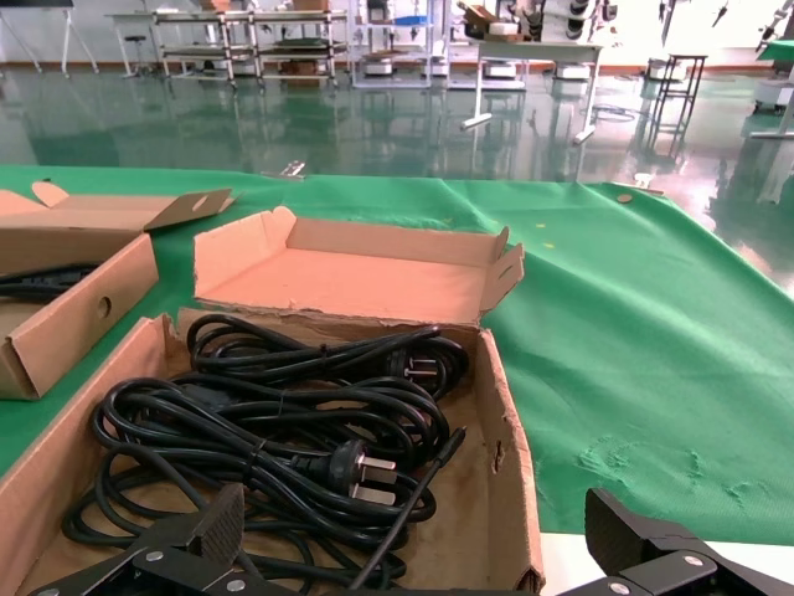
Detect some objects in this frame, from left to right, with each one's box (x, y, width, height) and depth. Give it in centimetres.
brown cardboard box: [0, 183, 231, 216]; 33.3 cm
brown cardboard box: [0, 207, 543, 388]; 44.4 cm
black power cable: [0, 263, 98, 41]; 43.5 cm
black power cable: [62, 314, 406, 280]; 28.2 cm
brown cardboard box: [280, 60, 41, 28]; 485.3 cm
black power cable: [349, 428, 116, 162]; 28.5 cm
white metal shelf: [350, 46, 78, 17]; 475.0 cm
white metal shelf: [356, 76, 73, 13]; 467.0 cm
white metal shelf: [447, 78, 79, 13]; 451.8 cm
metal workbench: [462, 42, 141, 102]; 278.9 cm
black stool: [659, 53, 48, 66]; 394.5 cm

